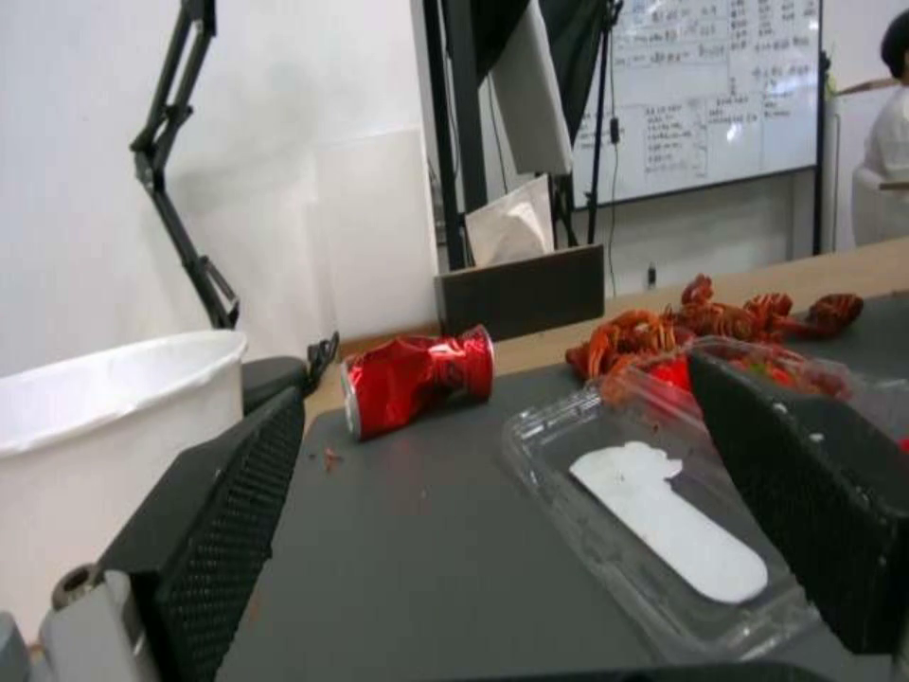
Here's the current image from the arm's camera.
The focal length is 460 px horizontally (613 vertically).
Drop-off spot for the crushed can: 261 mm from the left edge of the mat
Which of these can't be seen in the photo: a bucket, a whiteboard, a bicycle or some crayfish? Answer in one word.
Bicycle
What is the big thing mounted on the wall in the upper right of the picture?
It is a whiteboard covered in handwriting.
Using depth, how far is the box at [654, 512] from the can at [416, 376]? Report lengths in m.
0.218 m
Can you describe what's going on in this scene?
A robot gripper with two black, textured fingers is reaching over a dark grey mat on a table. The mat holds leftovers such as a crushed red can, some crayfish and a clear plastic tray, with a white bucket to the left. Behind the table are a white wall, a whiteboard and part of a person at the right edge.
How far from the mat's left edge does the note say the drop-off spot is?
261 mm
